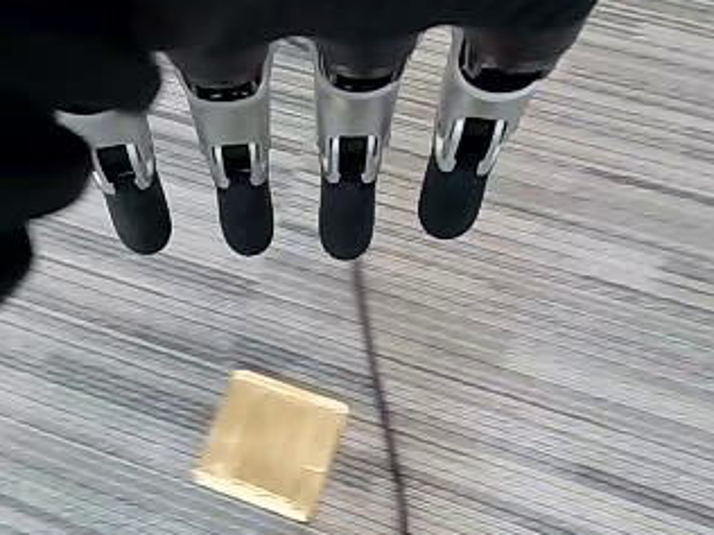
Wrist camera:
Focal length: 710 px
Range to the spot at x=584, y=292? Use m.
0.608 m.
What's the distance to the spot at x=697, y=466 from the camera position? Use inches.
22.1 in.
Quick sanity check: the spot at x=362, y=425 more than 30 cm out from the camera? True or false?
True.
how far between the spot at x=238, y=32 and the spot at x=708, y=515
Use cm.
57.8 cm.
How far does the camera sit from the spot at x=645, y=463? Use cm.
56.1 cm.
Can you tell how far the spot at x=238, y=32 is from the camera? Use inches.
3.7 in.
